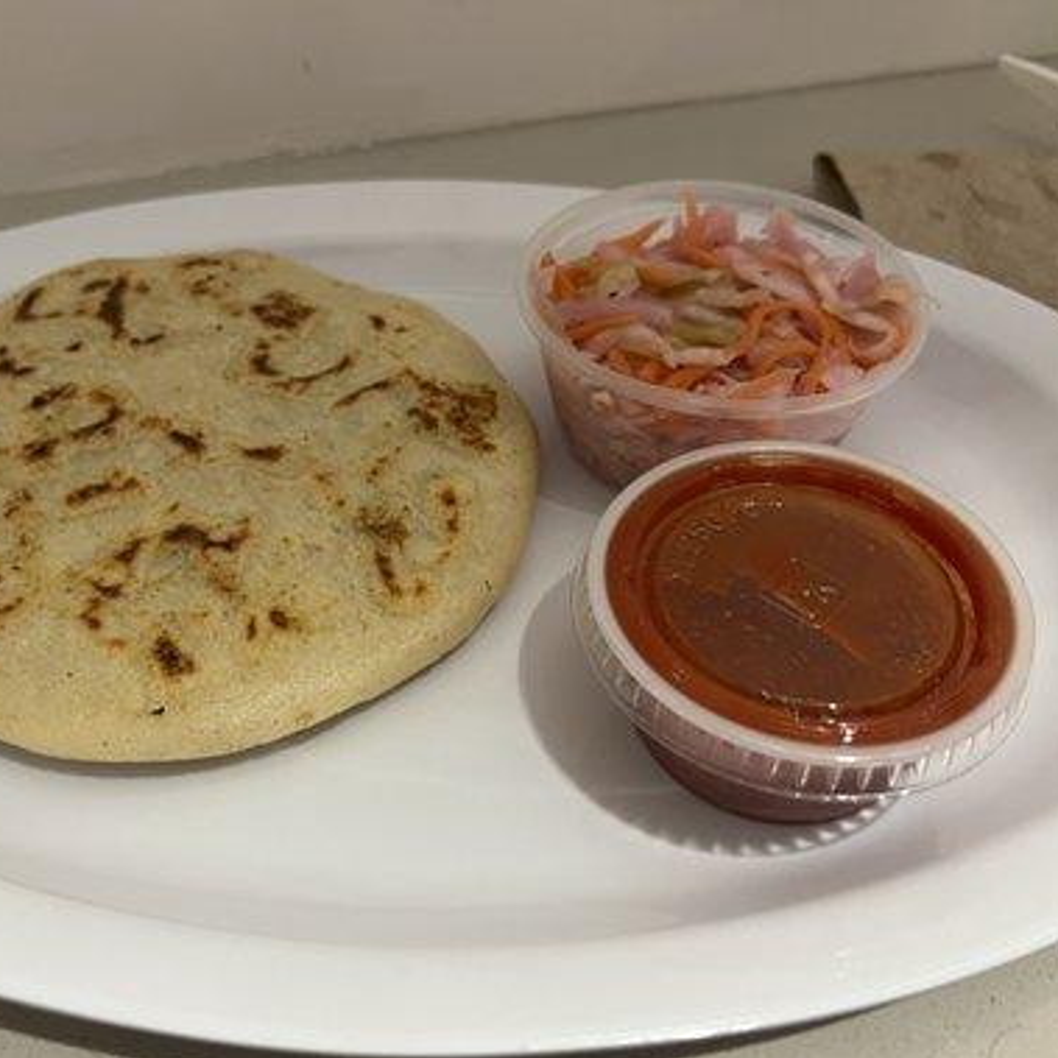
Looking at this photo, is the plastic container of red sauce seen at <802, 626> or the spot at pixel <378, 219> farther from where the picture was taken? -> spot at pixel <378, 219>
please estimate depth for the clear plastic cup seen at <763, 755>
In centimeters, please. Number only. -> 34.5
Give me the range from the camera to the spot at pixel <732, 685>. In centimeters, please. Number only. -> 35.2
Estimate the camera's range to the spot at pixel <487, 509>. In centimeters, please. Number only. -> 40.0
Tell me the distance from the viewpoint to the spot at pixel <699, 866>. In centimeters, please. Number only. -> 36.1
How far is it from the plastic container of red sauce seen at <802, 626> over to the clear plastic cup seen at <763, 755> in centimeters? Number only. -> 2.5
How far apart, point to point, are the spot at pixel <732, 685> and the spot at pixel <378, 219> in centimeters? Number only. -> 17.5
